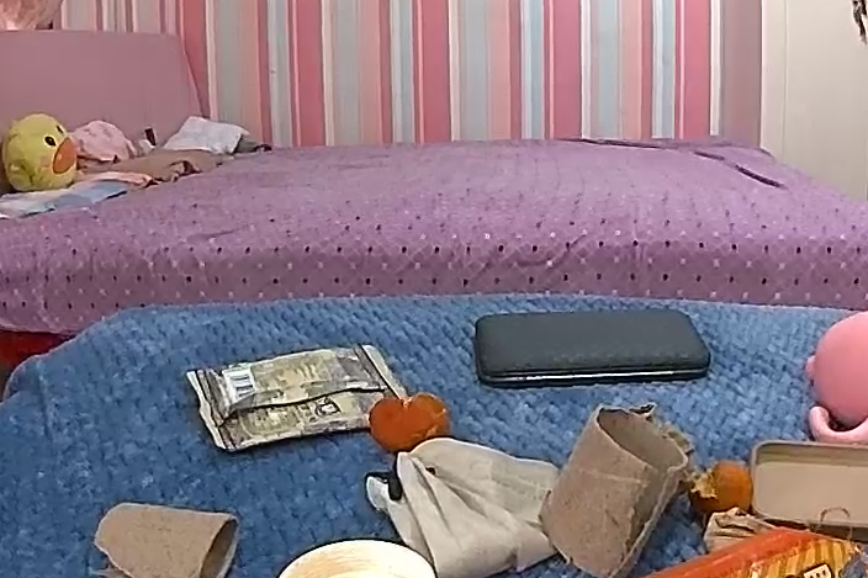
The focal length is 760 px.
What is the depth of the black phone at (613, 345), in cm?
51.5
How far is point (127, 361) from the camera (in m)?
0.51
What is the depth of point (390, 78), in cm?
289.9
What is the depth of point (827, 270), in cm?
108.1
